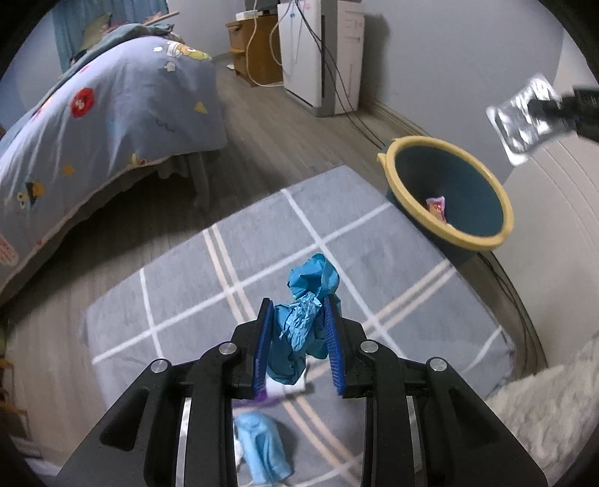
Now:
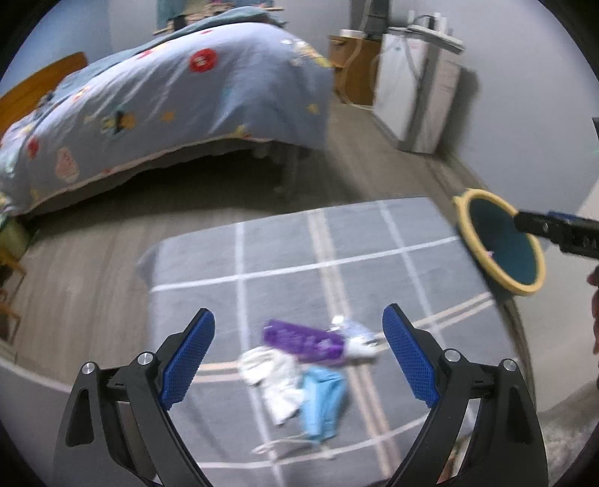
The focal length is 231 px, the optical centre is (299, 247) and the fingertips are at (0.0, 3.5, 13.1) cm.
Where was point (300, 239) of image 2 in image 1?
[200, 268]
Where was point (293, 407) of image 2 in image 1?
[238, 456]
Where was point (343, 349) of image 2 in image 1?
[267, 388]
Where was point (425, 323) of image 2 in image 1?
[367, 328]
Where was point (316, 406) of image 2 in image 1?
[253, 456]
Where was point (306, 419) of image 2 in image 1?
[250, 469]
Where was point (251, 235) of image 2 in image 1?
[153, 279]
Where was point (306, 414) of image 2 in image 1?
[248, 465]
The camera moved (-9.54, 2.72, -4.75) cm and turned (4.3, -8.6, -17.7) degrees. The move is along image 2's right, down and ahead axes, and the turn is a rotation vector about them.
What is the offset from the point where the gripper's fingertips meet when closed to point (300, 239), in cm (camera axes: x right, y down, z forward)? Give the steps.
Same point in image 1: (200, 268)
Lens distortion: too large to triangulate
Depth by eye ≈ 34.6 cm
Right of the camera ≈ 0.0 cm
Down from the camera ≈ -1.1 cm
Offset = (right, down, depth) − fingertips = (0.0, -1.1, 34.6) − (0.0, 3.5, 13.1) = (0.0, -4.6, 21.5) cm
Is that point where the fingertips would close? no
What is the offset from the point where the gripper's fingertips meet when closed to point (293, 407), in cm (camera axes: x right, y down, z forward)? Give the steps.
Same point in image 1: (238, 456)
Lens distortion: too large to triangulate
Depth by eye ≈ 20.1 cm
Right of the camera ≈ -0.6 cm
Down from the camera ≈ 16.9 cm
Offset = (right, down, depth) − fingertips = (-0.6, 16.9, 20.1) − (0.0, 3.5, 13.1) = (-0.6, 13.4, 7.0) cm
Is that point where the fingertips would close? no
